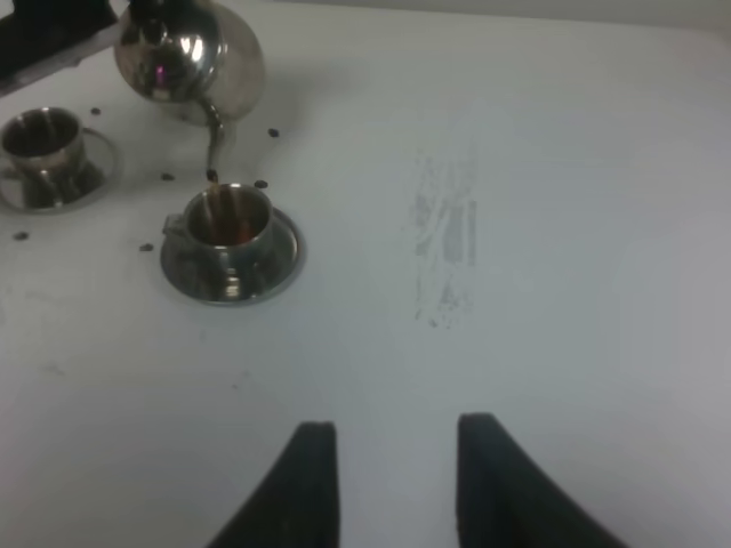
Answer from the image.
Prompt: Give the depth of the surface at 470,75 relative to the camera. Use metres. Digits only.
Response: 0.633

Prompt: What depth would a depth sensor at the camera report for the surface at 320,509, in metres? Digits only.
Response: 0.093

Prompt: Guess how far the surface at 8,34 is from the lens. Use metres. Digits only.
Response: 0.371

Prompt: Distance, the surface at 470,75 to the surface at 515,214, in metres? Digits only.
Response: 0.178

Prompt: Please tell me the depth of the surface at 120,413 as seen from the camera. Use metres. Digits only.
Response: 0.404

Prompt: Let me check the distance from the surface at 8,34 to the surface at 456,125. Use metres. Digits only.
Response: 0.341

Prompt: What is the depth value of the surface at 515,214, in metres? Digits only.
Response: 0.518

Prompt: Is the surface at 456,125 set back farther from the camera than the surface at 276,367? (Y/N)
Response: Y

